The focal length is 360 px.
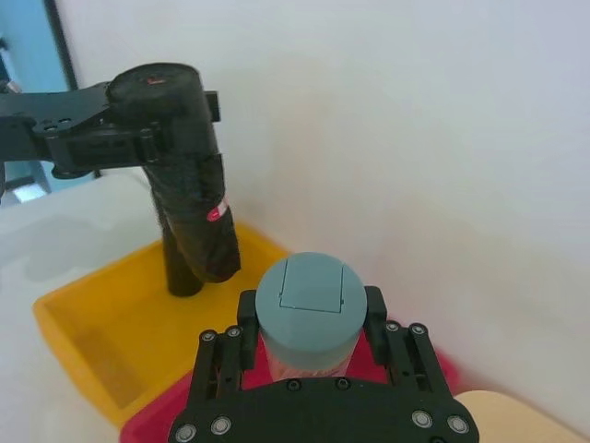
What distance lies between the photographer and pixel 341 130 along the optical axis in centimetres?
33.4

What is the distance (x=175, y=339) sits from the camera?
417 millimetres

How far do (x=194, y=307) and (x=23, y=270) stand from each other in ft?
0.816

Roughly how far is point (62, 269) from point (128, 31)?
35.3 cm

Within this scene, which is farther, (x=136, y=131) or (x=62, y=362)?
(x=62, y=362)

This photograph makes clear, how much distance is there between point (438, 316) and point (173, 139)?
0.282 metres

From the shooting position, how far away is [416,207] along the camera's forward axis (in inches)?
12.35

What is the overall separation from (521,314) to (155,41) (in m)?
0.528

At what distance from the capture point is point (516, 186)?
0.823 ft

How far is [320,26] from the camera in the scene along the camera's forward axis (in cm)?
30.7

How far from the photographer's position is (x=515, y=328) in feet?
0.959

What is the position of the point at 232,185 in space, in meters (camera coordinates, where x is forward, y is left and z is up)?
(0.494, 0.087, 0.049)

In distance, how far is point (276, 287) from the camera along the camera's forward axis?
16.3cm

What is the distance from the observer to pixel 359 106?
1.022 feet

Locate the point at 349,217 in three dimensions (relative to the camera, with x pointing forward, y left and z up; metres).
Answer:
(0.370, -0.054, 0.004)

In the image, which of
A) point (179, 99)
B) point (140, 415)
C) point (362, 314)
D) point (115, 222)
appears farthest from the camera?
point (115, 222)

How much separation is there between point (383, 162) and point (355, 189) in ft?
0.143

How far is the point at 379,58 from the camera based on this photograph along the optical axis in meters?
0.283

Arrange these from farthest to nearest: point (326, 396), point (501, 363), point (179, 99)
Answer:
point (501, 363) → point (179, 99) → point (326, 396)

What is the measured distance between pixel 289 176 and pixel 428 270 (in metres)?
0.179

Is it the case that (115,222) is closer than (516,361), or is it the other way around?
(516,361)

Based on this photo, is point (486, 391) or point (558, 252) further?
point (486, 391)

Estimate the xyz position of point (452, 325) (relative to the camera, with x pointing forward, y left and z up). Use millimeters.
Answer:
(334, -144, -96)
